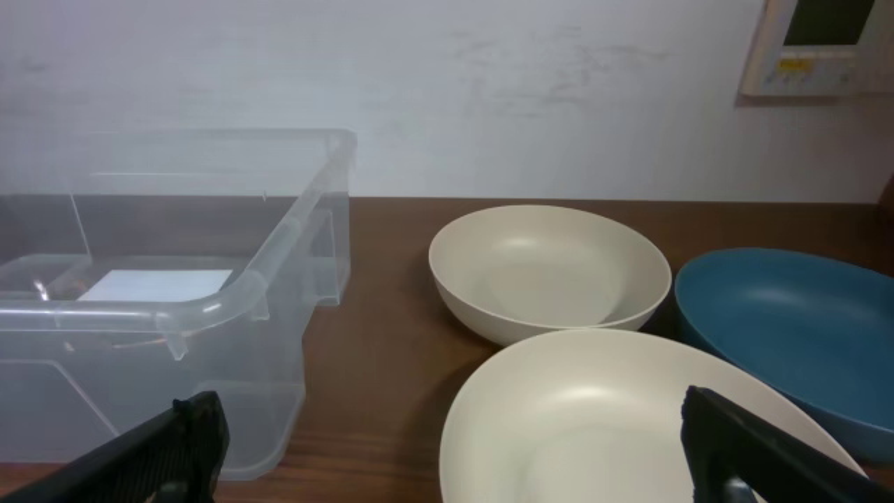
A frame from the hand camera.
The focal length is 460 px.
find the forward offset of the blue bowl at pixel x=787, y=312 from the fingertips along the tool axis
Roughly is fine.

26 cm

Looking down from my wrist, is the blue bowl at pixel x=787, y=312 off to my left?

no

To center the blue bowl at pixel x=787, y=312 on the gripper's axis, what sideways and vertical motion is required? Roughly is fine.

29 cm right, then 14 cm down

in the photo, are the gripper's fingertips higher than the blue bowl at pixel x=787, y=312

no

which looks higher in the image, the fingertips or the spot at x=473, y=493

the fingertips

